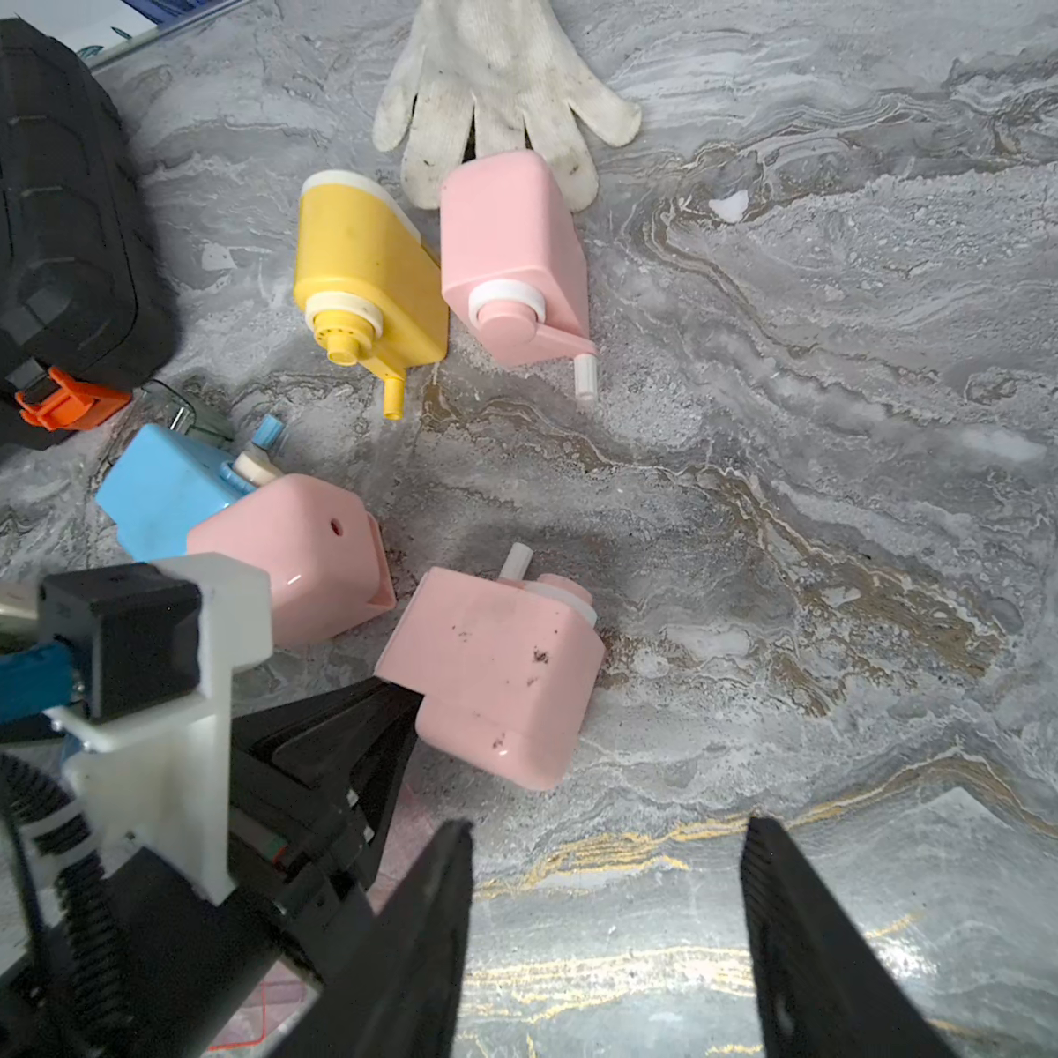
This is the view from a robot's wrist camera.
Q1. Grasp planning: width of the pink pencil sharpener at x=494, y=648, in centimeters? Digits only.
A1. 8.8

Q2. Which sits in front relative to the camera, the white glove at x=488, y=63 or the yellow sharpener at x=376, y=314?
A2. yellow sharpener

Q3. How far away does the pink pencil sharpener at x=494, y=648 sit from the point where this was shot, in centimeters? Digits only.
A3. 24.5

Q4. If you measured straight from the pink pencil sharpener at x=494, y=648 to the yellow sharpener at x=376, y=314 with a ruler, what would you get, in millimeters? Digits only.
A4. 167

